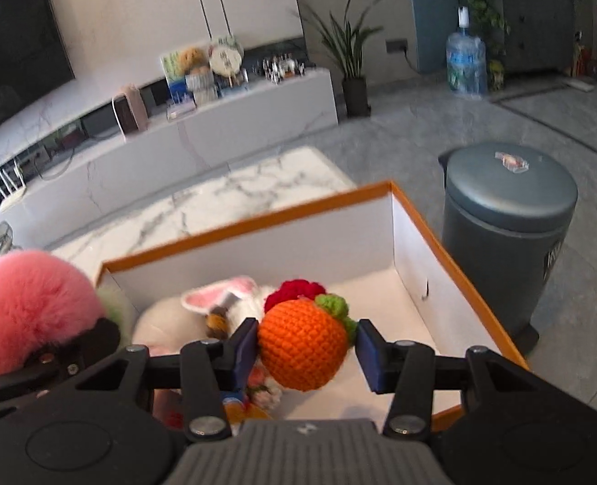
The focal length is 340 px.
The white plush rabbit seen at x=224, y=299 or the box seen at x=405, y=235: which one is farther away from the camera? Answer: The box.
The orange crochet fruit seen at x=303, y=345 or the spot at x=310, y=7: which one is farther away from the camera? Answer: The spot at x=310, y=7.
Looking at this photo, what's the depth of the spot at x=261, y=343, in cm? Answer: 12.2 cm.
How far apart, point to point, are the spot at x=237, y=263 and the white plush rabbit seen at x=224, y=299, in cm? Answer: 7.2 cm.
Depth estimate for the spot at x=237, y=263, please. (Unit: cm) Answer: 32.2 cm.
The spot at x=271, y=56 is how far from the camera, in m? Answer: 1.645 m.
